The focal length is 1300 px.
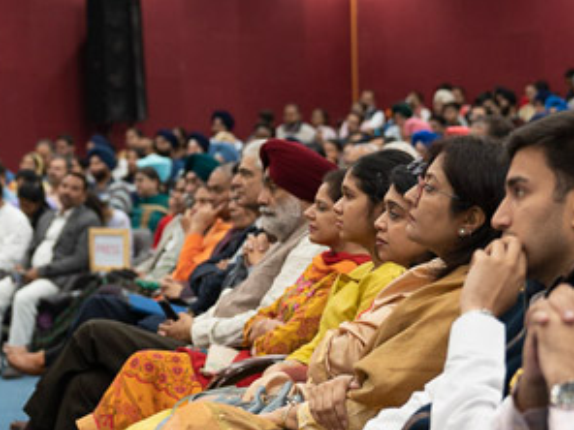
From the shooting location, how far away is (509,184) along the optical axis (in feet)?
7.10

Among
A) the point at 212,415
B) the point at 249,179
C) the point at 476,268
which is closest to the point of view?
the point at 476,268

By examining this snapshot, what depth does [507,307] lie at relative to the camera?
2.09 metres

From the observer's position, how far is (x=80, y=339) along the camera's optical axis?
396 cm

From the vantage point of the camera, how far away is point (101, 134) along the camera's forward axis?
49.5ft

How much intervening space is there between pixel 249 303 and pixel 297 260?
0.25 m

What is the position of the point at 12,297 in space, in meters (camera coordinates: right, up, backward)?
(-1.62, -0.49, -7.84)

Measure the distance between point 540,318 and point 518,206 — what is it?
526 mm

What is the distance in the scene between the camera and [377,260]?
11.1ft

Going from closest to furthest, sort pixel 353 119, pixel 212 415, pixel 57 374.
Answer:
pixel 212 415 < pixel 57 374 < pixel 353 119

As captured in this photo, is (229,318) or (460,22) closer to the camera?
(229,318)

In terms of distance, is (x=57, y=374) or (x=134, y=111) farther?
(x=134, y=111)

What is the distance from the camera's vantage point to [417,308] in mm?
2565

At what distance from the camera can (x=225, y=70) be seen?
53.3 feet

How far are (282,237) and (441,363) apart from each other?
2.06 metres

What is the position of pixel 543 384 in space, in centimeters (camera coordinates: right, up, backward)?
(33, -22, -165)

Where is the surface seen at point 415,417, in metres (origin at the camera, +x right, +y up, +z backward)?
(0.21, -0.34, -2.13)

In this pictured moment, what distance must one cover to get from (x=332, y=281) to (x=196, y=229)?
244 centimetres

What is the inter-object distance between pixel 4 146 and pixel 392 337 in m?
12.2

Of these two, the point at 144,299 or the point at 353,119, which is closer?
the point at 144,299

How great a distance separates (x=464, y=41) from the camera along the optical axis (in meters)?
17.2

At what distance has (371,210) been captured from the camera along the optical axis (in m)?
3.47

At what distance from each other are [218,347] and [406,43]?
45.3 feet
